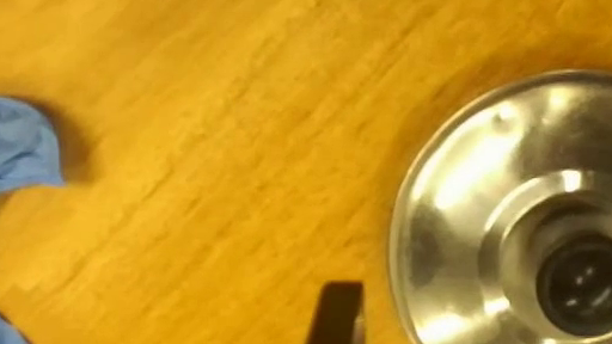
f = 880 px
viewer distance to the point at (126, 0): 230 millimetres
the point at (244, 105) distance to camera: 231 millimetres
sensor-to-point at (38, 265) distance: 252 millimetres
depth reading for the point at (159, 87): 234 millimetres
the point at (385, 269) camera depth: 234 millimetres
